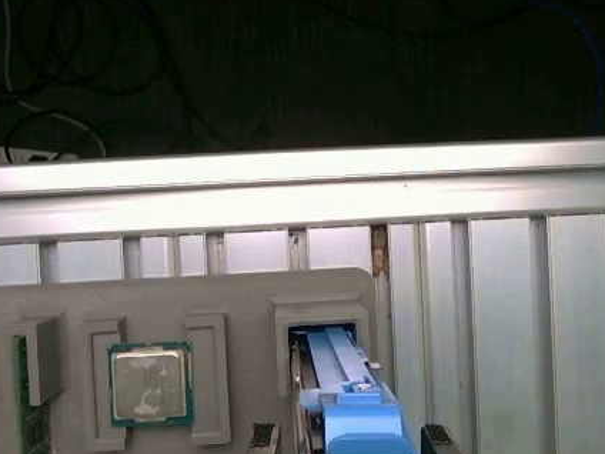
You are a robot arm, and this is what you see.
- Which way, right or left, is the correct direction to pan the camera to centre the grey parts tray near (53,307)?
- left
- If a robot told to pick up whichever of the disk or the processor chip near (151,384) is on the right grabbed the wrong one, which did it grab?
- the processor chip
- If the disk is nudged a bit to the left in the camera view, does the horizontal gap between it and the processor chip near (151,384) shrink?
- yes
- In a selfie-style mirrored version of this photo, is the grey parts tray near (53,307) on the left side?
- no
